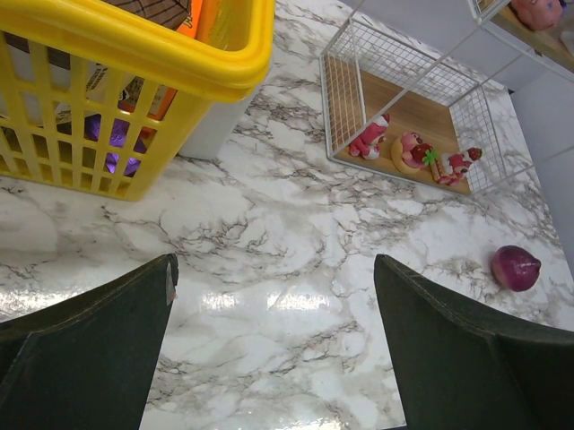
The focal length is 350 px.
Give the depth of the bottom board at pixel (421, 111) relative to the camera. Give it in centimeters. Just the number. 63.0
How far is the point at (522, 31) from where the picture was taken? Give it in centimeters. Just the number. 32.4
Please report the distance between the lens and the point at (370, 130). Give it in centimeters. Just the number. 46.7
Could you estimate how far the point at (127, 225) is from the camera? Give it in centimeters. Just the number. 33.8
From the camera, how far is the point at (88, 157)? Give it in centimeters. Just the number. 25.8
